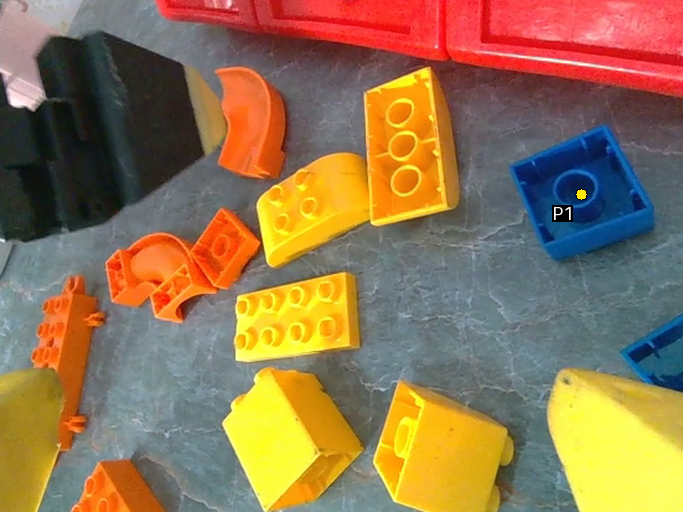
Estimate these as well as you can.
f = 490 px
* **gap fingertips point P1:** 120 mm.
